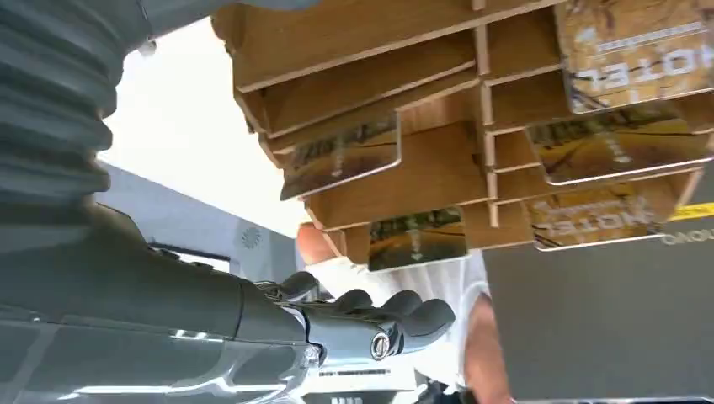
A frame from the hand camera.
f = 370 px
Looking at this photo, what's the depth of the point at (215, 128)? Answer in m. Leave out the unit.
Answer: 0.34
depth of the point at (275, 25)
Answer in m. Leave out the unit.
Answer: 0.16
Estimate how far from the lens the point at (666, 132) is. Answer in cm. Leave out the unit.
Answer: 14
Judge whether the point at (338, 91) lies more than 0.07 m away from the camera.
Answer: Yes
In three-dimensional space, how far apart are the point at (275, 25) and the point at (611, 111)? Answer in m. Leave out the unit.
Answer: 0.15
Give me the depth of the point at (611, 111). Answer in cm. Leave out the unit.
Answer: 15
